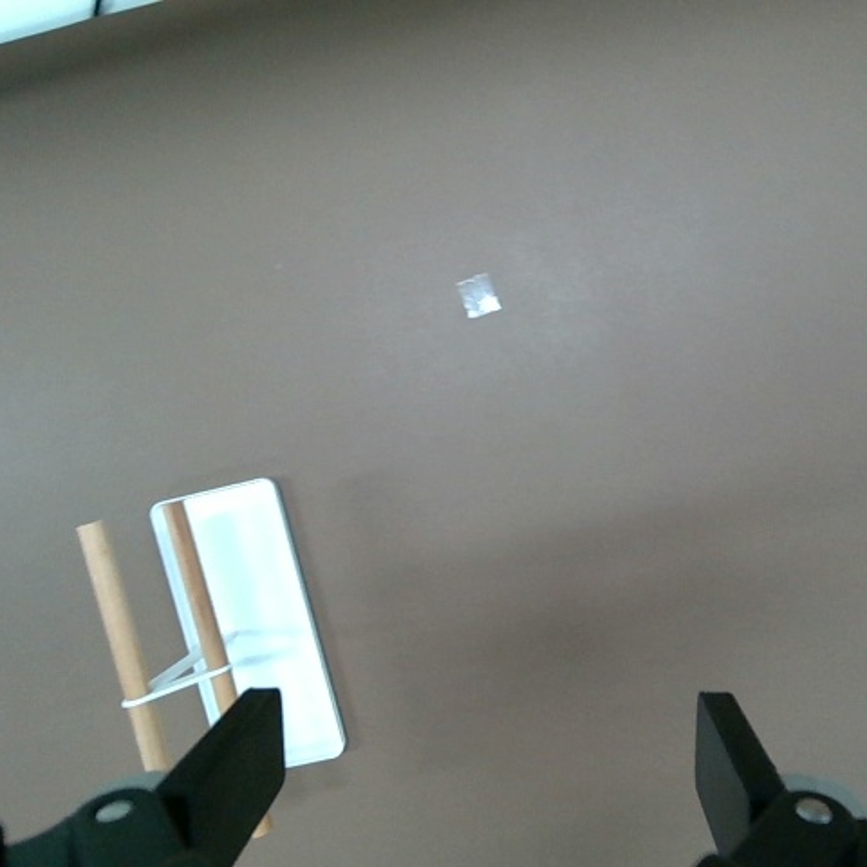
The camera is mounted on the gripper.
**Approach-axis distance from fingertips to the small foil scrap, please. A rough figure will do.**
40 cm

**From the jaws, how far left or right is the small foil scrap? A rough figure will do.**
4 cm to the left

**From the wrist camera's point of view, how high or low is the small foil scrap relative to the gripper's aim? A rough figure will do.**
15 cm up

